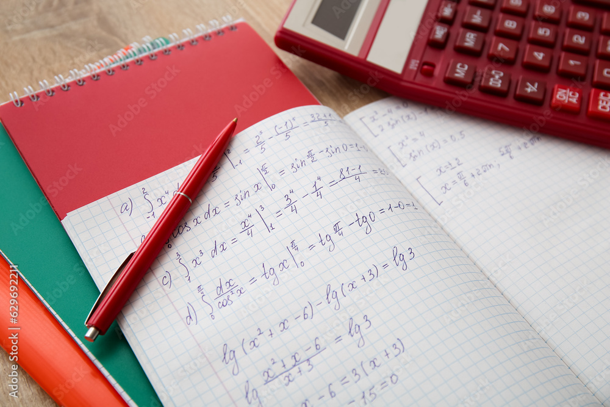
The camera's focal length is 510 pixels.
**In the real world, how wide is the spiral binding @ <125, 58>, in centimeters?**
1.2cm

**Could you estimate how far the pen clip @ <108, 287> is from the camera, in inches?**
9.0in

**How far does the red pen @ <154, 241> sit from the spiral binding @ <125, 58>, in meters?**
0.123m

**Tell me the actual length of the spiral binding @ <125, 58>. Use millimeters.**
136mm

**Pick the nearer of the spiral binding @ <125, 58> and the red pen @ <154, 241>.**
The red pen

